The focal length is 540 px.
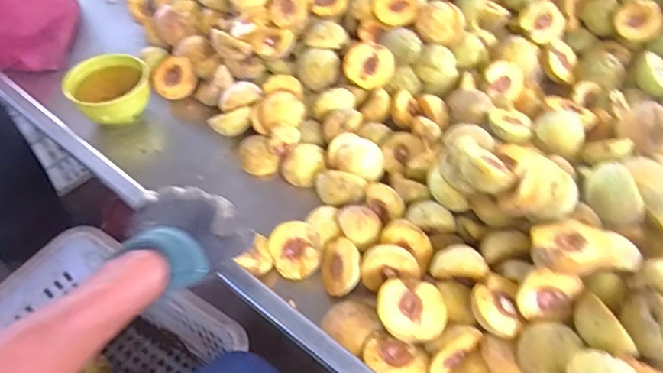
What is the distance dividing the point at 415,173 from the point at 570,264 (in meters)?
0.22

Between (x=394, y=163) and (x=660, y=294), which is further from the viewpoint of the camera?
(x=394, y=163)

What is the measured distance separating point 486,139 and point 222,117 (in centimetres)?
34.5

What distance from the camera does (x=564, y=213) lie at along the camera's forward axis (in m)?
0.54

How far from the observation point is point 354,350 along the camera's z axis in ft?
1.74

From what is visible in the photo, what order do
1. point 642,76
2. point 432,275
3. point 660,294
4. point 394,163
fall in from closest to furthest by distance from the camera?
1. point 660,294
2. point 432,275
3. point 394,163
4. point 642,76

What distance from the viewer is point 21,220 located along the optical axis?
0.96m

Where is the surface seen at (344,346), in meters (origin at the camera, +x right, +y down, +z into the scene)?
(0.013, 0.158, 0.532)

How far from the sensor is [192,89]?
0.80 m

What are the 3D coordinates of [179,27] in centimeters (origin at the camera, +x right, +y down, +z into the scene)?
(-23.3, -24.5, 82.5)

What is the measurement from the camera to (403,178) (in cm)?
63.6

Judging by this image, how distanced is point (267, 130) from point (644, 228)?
17.99 inches

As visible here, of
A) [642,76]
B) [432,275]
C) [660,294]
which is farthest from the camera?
[642,76]

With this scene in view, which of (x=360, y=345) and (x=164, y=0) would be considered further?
(x=164, y=0)

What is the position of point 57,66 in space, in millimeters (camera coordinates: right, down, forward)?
(-442, -193, 872)

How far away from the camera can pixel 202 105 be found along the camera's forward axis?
2.587 ft

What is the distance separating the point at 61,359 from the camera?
15.02 inches

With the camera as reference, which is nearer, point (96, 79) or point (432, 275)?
point (432, 275)

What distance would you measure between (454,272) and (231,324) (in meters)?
0.35

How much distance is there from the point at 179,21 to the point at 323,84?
0.25 meters

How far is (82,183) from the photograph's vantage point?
3.896ft

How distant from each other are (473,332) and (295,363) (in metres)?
0.54

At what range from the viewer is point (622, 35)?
32.35 inches
